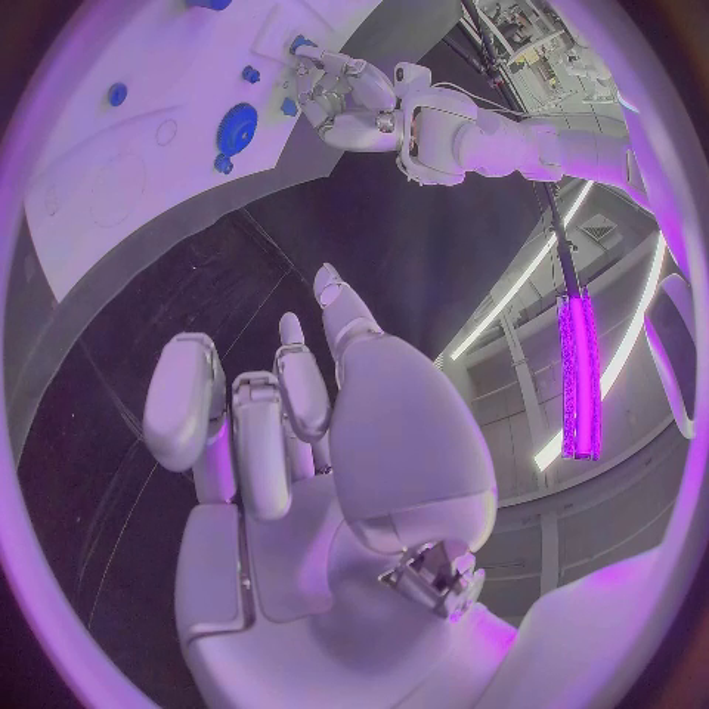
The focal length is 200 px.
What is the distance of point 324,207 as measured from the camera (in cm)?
92.2

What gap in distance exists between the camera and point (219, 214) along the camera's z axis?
1.001ft

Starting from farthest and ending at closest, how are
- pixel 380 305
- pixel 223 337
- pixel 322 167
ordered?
pixel 380 305 → pixel 223 337 → pixel 322 167

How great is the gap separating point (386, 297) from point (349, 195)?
21.12 inches

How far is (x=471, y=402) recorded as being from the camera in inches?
97.61

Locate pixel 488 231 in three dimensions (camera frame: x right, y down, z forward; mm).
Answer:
(882, -621, 984)

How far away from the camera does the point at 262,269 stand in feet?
2.96

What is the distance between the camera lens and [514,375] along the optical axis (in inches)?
85.16

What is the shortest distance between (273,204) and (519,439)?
3.23 metres

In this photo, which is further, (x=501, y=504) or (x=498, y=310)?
(x=498, y=310)

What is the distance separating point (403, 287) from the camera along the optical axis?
1.19m

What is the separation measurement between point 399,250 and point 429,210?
25.1 centimetres

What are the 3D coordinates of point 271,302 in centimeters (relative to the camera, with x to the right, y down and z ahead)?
(-36.4, -19.9, 89.9)

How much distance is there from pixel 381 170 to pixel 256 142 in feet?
2.60

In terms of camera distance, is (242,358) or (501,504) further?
(501,504)

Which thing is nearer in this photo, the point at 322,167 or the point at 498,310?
the point at 322,167

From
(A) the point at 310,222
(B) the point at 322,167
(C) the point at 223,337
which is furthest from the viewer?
(A) the point at 310,222

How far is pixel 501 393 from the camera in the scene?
2.25m

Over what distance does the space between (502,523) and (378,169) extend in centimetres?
209.1

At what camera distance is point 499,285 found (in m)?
2.30

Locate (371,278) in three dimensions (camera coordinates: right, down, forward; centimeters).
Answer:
(14.0, -36.0, 114.7)

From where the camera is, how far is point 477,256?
107.2 centimetres

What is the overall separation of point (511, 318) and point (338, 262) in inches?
110.00
